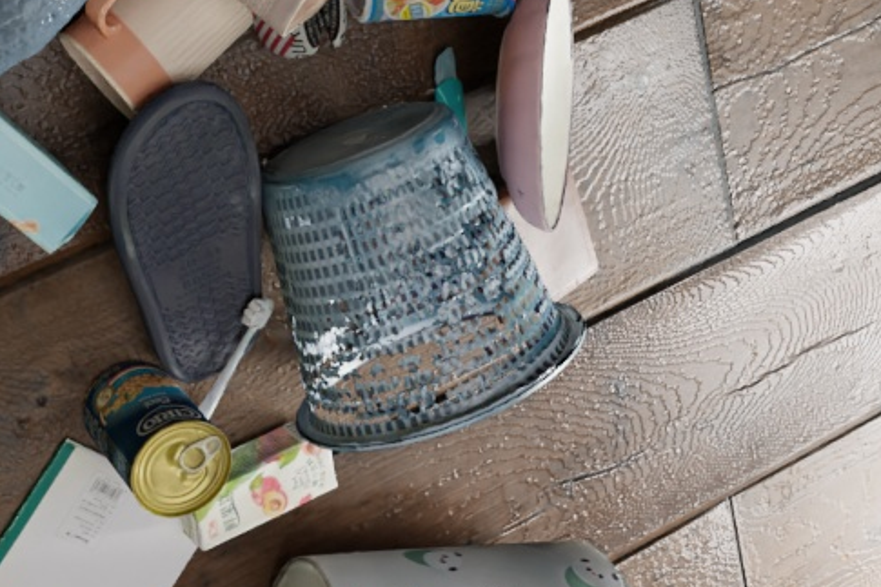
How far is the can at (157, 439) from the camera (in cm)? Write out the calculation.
Endpoints: (98, 376), (210, 501)
Actual span ≈ 12.2 cm
Apparent span = √((210 − 98)² + (501 − 376)²) = 168 px
Focal length ≈ 1670 px
Depth = focal length × actual span / apparent span = 1670 × 12.2 / 168 = 121.3 cm
